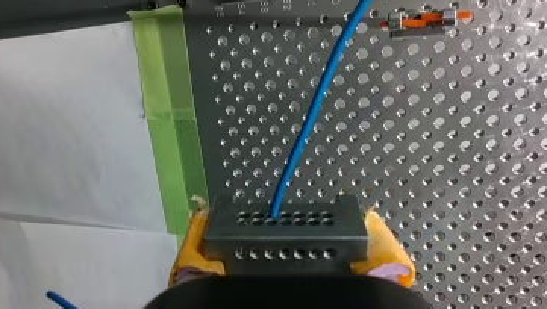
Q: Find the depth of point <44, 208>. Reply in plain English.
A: The depth is 51.0 cm.
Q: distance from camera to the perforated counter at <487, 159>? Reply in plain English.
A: About 37.4 cm.
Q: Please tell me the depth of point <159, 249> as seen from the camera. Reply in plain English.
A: Close to 47.8 cm.
